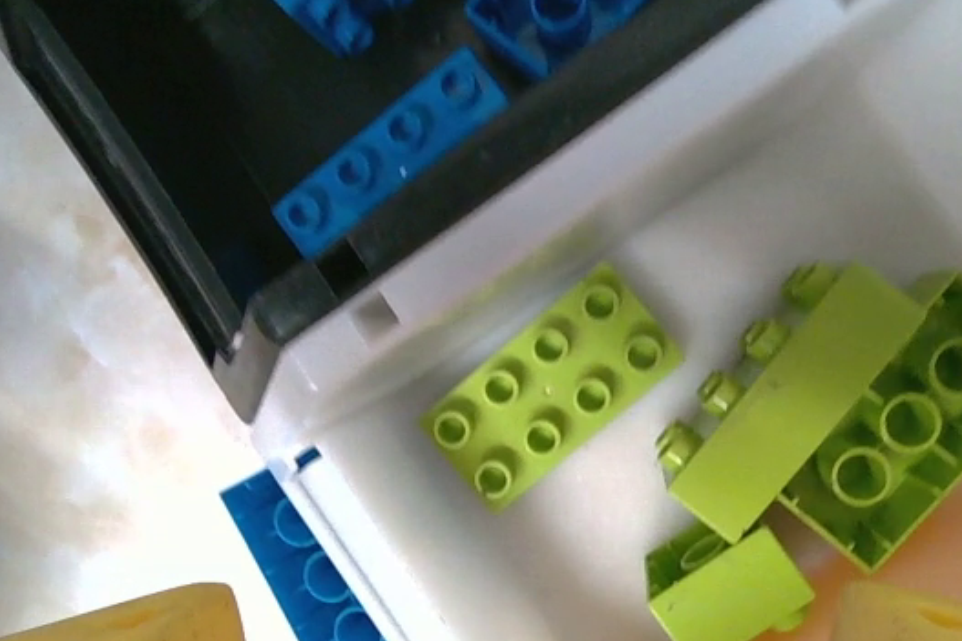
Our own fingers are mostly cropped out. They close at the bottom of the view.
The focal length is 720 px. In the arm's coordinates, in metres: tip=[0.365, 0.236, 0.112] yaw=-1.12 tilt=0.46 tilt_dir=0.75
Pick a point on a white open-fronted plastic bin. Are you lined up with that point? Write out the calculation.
White open-fronted plastic bin: pixel (899, 139)
Where the gripper would land: (590, 475)
Offset right in the picture ≈ 0.078 m
Offset up in the picture ≈ 0.086 m
Picture right, in the arm's axes = (cos(yaw), sin(yaw)) = (cos(-1.12), sin(-1.12)) = (0.436, -0.900)
Picture up, in the arm's axes = (-sin(yaw), cos(yaw)) = (0.900, 0.436)
Move = offset right × picture right + offset up × picture up = 0.078 × (0.436, -0.900) + 0.086 × (0.900, 0.436) = (0.111, -0.033) m
Goal = tip + move = (0.365, 0.236) + (0.111, -0.033) = (0.476, 0.203) m
Length of the move = √(0.111² + (-0.033)²) = 0.116 m
Lined up (within 0.02 m)? 0.116 ≥ 0.02, so no
